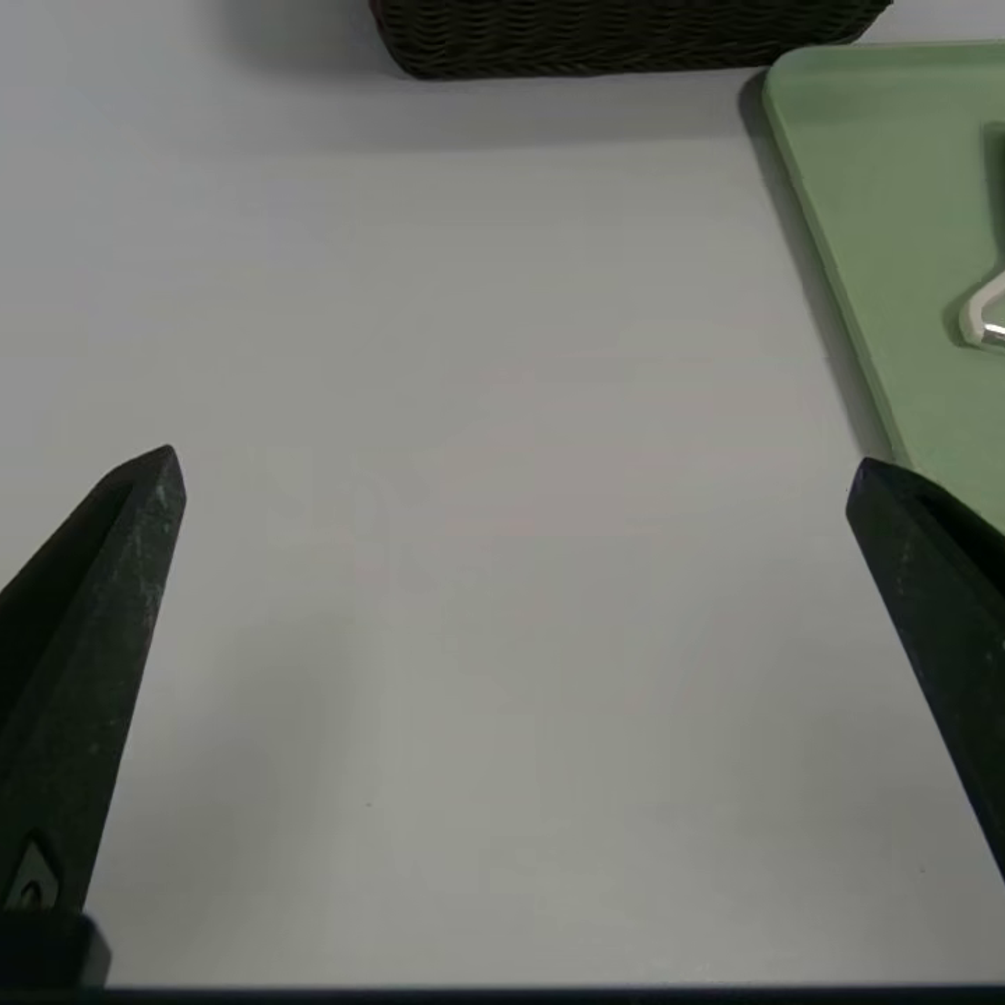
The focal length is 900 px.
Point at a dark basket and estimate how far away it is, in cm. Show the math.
Position in the image: (634, 43)
Edge pixels: (384, 39), (853, 39)
Size in pixels = 853 - 384 = 469 px
True size ≈ 22.5 cm
Depth = focal length · true size / size in pixels = 900 · 22.5 / 469 = 43.2 cm
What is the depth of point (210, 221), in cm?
38.1
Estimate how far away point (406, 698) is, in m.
0.289
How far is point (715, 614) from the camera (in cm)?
30.4
